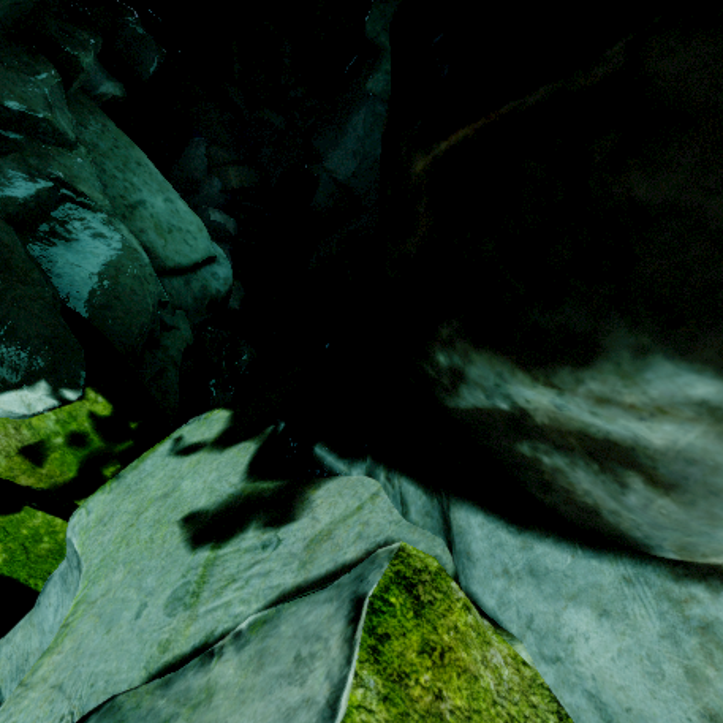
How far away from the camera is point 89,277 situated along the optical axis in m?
9.20

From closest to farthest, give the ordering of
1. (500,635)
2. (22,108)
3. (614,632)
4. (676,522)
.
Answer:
(676,522) < (614,632) < (500,635) < (22,108)

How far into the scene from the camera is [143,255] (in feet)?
34.8

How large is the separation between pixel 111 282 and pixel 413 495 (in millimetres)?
9243

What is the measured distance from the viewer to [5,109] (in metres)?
9.72

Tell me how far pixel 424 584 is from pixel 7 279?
27.7 feet

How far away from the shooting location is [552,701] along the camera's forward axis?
1181mm

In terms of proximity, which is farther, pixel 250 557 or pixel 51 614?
pixel 51 614

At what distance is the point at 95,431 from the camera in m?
7.15

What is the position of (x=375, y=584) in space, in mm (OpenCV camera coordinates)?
(33, 494, 1125)

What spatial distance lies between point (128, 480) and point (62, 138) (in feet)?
34.5

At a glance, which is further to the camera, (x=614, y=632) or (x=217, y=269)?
(x=217, y=269)

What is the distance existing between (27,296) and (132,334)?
1829mm

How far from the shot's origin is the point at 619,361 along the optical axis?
57cm

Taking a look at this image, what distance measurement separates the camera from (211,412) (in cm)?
341

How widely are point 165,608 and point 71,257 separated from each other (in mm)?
8873

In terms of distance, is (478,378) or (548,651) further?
(548,651)

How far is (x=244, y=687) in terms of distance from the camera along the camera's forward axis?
3.69 feet

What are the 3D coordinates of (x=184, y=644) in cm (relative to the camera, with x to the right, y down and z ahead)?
(-64, 104, 188)

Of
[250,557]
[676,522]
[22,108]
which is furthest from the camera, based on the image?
[22,108]

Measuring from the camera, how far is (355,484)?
7.14 feet

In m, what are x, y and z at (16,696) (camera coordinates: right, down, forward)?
(-1.38, 1.34, 2.09)

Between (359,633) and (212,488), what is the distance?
5.83ft
